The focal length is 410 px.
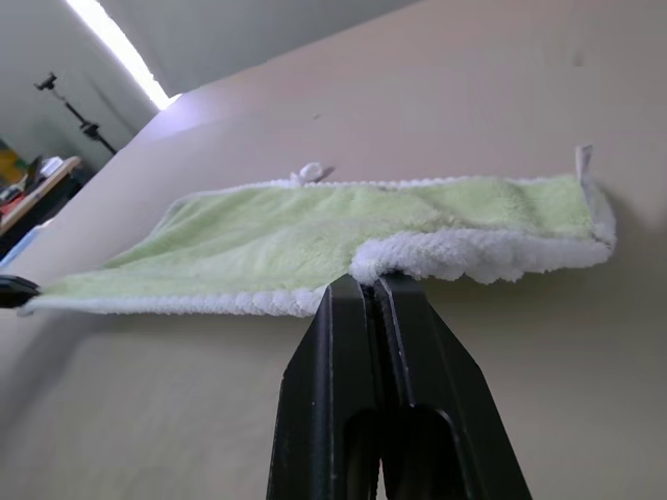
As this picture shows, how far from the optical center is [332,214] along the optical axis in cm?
28.9

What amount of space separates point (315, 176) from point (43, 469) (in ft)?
1.041

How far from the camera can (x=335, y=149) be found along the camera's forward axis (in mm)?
401

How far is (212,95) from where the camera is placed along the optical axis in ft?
2.559

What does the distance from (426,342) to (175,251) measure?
32.8 cm

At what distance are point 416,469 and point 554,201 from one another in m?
0.178

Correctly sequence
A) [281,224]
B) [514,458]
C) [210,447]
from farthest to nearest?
[281,224] → [210,447] → [514,458]

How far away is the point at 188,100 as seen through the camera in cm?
83.4

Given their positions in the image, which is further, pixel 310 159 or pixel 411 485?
pixel 310 159

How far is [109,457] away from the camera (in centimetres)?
27.6

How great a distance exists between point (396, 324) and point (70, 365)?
41.0 cm

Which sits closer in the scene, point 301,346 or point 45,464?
point 301,346

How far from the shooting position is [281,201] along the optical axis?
348 millimetres

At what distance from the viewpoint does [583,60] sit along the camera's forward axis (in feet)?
0.979

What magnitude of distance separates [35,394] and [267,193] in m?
0.284

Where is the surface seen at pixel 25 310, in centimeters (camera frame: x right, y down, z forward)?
(-29.0, 5.8, 38.8)

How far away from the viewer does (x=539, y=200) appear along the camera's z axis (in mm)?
202

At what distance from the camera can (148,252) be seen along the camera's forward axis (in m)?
0.394

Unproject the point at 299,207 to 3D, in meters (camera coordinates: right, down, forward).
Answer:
(-0.023, -0.033, 0.323)

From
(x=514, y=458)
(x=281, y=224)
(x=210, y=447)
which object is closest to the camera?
(x=514, y=458)

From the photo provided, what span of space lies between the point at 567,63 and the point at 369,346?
0.335m

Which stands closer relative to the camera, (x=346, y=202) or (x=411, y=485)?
(x=411, y=485)

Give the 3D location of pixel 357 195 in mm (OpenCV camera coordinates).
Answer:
(20, -38, 285)
